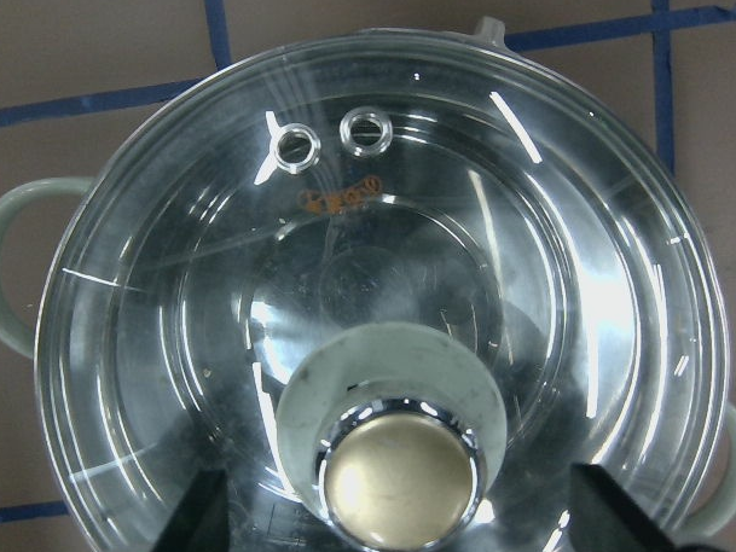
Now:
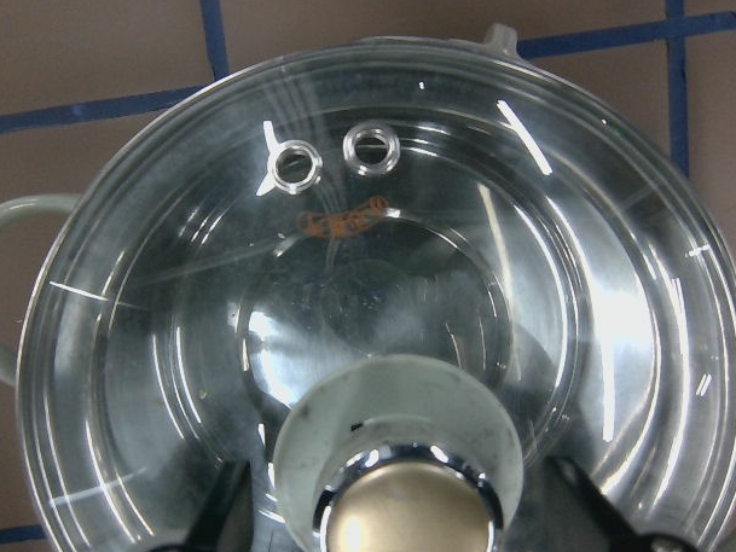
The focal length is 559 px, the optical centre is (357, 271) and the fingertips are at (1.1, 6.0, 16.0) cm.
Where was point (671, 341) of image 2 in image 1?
[651, 323]
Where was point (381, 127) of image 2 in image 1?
[375, 111]
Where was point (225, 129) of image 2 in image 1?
[230, 115]
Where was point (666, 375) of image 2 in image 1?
[646, 355]
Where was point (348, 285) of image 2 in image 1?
[346, 268]
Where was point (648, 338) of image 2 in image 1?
[630, 320]
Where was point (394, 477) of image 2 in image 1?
[386, 427]
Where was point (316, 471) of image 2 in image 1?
[314, 429]
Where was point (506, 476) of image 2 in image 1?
[491, 435]
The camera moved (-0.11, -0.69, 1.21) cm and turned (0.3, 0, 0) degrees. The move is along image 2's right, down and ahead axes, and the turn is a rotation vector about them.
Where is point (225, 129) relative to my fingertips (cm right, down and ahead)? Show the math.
Match in image 1: (230, 115)
Lens distortion: small
Without the rotation = (230, 115) rotated by (-0.3, 0, 0) degrees = (230, 118)
Parallax in y = 118 - 129 = -11 px
Pixels from centre = 118 - 271 = -153 px
Depth = (focal length * move down - pixels from centre * move ahead) / parallax = (559 * (-0.69) - (-153) * 1.21) / (-11) = (-385.71 - (-185.13)) / (-11) = -200.58 / (-11) = 18.2 cm
Right of the camera = (x - centre x) * depth / focal length = (225 - 357) * 18.2 / 559 = -4.3 cm
Down from the camera = (y - centre y) * depth / focal length = (129 - 271) * 18.2 / 559 = -4.6 cm
Offset = (right, down, depth) - fingertips = (-4.3, -4.6, 18.2) - (1.1, 6.0, 16.0) = (-5.4, -10.6, 2.2) cm
If I closed now, would that point be between the fingertips? no
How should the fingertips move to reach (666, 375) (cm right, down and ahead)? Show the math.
Match in image 1: (646, 355)
Lens distortion: small
Without the rotation = (646, 355) rotated by (-0.3, 0, 0) degrees = (646, 358)
Parallax in x = 646 - 666 = -20 px
Pixels from centre = 646 - 357 = 289 px
Depth = (focal length * move right - pixels from centre * move ahead) / parallax = (559 * (-0.11) - 289 * 1.21) / (-20) = (-61.49 - 349.69) / (-20) = -411.18 / (-20) = 20.6 cm
Right of the camera = (x - centre x) * depth / focal length = (666 - 357) * 20.6 / 559 = 11.4 cm
Down from the camera = (y - centre y) * depth / focal length = (375 - 271) * 20.6 / 559 = 3.8 cm
Offset = (right, down, depth) - fingertips = (11.4, 3.8, 20.6) - (1.1, 6.0, 16.0) = (10.3, -2.2, 4.6) cm
If I closed now, would that point be between the fingertips? no
